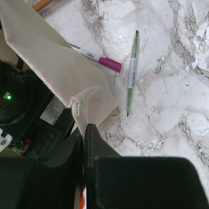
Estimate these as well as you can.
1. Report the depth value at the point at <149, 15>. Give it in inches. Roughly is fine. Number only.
11
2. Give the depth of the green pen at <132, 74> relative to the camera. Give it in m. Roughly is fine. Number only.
0.28
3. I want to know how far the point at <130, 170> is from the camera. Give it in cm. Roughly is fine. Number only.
3
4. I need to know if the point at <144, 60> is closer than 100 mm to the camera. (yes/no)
no
